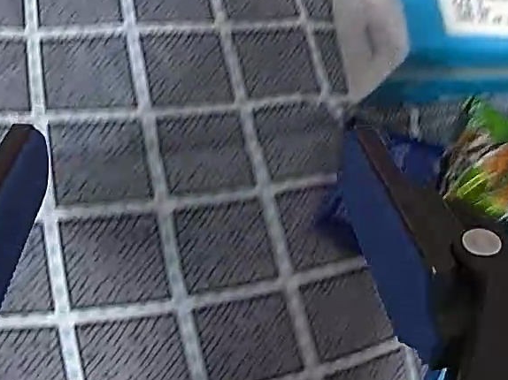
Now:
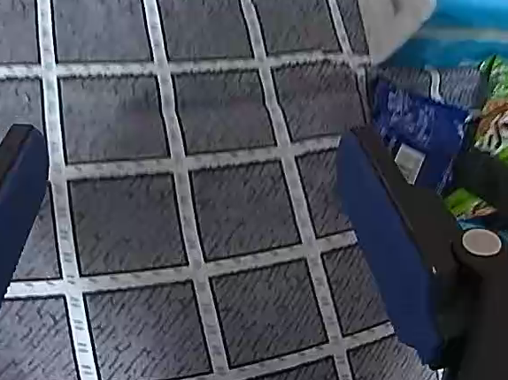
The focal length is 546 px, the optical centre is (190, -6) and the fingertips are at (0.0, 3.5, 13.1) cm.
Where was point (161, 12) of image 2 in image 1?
[146, 59]
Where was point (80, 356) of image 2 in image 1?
out of view
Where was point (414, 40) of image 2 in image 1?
[390, 80]
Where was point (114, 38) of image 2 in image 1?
[101, 85]
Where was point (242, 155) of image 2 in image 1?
[222, 196]
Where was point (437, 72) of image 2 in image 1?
[416, 107]
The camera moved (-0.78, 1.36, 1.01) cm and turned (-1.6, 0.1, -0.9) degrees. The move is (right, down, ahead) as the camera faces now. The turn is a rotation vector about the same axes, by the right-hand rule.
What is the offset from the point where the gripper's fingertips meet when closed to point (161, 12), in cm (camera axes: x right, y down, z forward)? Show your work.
Same point in image 1: (146, 59)
Lens distortion: small
Without the rotation = (146, 59) rotated by (1.6, -0.1, 0.9) degrees = (144, 43)
Shift in y = 43 - 12 = 31 px
Pixels from centre = 43 - (-6) = 49 px
Depth = (focal length * move down - pixels from centre * move ahead) / shift = (546 * 1.36 - 49 * 1.01) / 31 = (742.56 - 49.49) / 31 = 693.07 / 31 = 22.4 cm
Right of the camera = (x - centre x) * depth / focal length = (161 - 190) * 22.4 / 546 = -1.2 cm
Down from the camera = (y - centre y) * depth / focal length = (12 - (-6)) * 22.4 / 546 = 0.7 cm
From the fingertips = (right, down, depth) - fingertips = (-1.2, 0.7, 22.4) - (0.0, 3.5, 13.1) = (-1.2, -2.8, 9.3) cm
Would closing now pinch that exact spot? no
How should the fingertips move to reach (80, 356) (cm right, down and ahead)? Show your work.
Same point in image 1: out of view, so can't triangulate
Estimated depth: about 14.1 cm
Right of the camera: about -3.4 cm
Down from the camera: about 11.3 cm
From the fingertips = (right, down, depth) - fingertips = (-3.4, 11.3, 14.1) - (0.0, 3.5, 13.1) = (-3.4, 7.8, 1.0) cm
Would closing now pinch that exact spot? no
